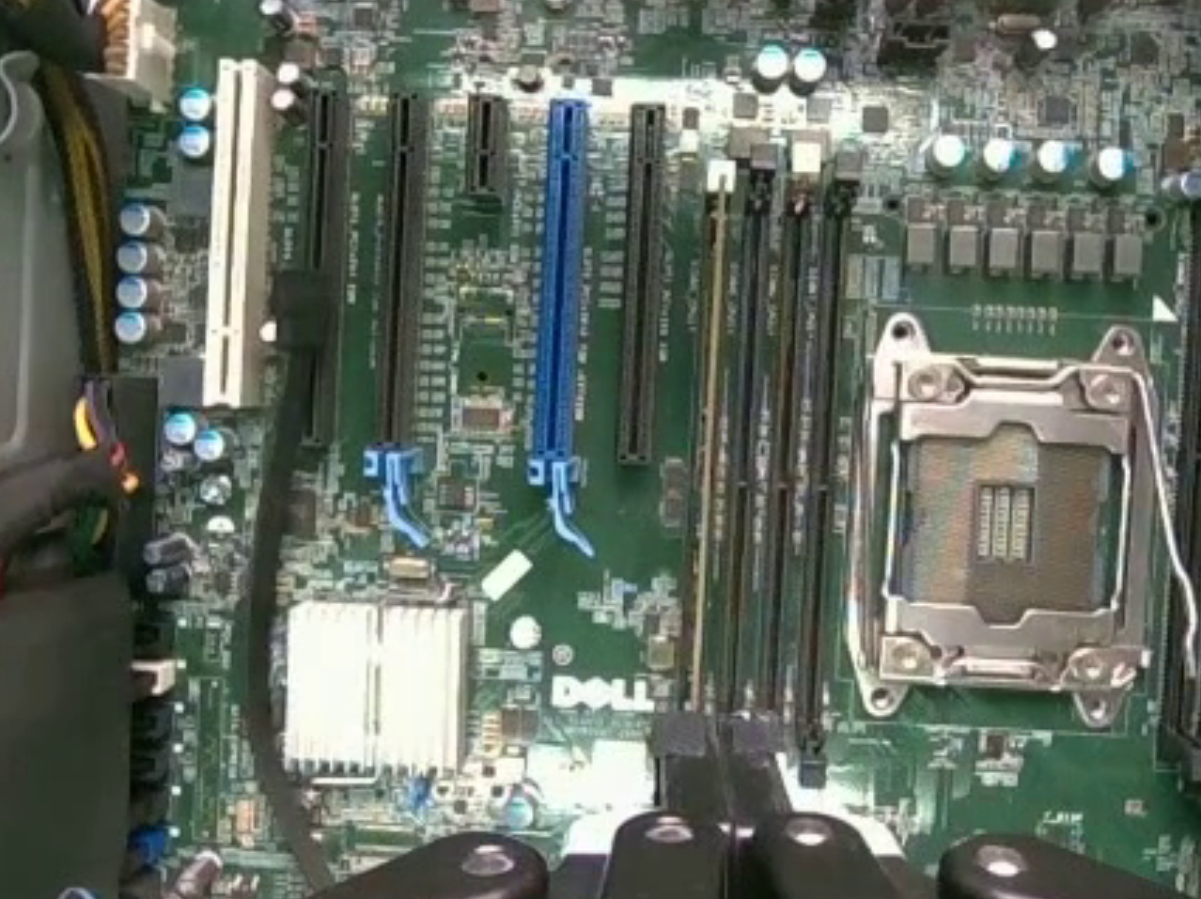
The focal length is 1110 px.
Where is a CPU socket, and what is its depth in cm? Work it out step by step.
Pixel: (1002, 508)
Edge pixels: (994, 686), (1011, 360)
Size in the image = sqrt((1011 - 994)^2 + (686 - 360)^2) = 326 px
True size: about 8.4 cm
Distance from the camera = focal length * true size / size in the image = 1110 * 8.4 / 326 = 28.6 cm
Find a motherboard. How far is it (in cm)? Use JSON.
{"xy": [802, 319], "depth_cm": 28.6}
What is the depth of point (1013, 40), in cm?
28.6
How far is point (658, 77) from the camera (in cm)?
28.7
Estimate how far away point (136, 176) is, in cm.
29.0
